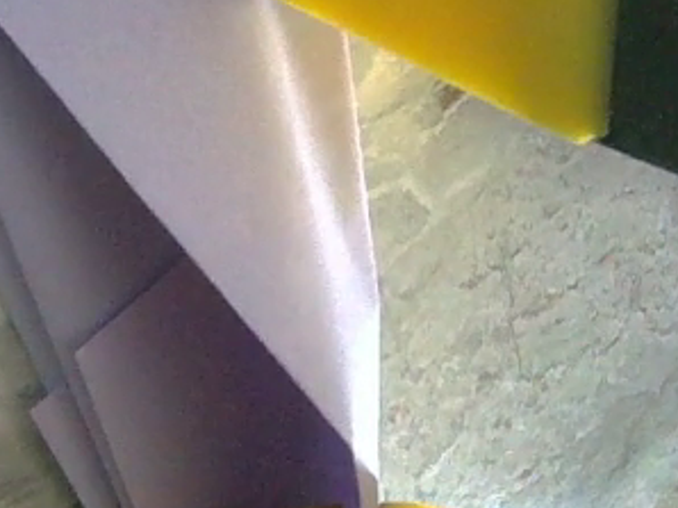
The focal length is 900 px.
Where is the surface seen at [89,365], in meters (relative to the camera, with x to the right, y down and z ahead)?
(-0.021, 0.009, 0.074)

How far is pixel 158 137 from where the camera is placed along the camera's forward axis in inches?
2.87

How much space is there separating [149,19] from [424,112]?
44 mm

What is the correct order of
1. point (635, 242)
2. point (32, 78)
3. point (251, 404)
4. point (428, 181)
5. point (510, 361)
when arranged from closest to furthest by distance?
point (32, 78) → point (251, 404) → point (428, 181) → point (510, 361) → point (635, 242)

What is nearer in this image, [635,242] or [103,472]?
[103,472]

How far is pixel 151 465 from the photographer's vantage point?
0.263ft

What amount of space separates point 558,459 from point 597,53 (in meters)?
0.105

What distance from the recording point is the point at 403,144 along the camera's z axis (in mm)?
105

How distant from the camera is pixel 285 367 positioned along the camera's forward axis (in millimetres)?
86

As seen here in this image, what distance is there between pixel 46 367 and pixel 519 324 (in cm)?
7.8

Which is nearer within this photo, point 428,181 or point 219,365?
point 219,365

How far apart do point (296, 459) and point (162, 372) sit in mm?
19

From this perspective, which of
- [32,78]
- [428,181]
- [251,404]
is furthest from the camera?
[428,181]

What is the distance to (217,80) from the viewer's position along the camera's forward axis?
7.7cm

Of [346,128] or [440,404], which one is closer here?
[346,128]

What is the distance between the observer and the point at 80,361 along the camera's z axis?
0.074 metres

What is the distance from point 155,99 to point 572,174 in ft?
0.274

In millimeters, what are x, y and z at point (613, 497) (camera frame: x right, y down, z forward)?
(51, 45, 167)

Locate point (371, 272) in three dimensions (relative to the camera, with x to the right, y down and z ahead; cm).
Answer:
(0.4, 0.2, 10.3)

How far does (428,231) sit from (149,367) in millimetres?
45

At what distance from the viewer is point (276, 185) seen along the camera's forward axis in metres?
0.082

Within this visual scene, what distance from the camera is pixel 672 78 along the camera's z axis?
0.054 metres

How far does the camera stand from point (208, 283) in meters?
0.083
